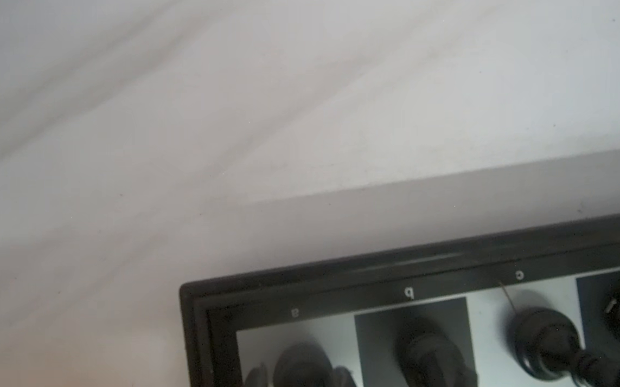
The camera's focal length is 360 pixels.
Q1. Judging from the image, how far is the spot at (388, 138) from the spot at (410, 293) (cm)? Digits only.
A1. 5.2

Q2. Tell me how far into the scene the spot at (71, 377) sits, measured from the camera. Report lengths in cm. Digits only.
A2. 12.6

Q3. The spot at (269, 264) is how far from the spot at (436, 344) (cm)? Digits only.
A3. 5.9

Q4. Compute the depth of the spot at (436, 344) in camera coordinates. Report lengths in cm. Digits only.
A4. 11.0

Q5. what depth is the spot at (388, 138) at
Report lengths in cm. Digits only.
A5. 13.4

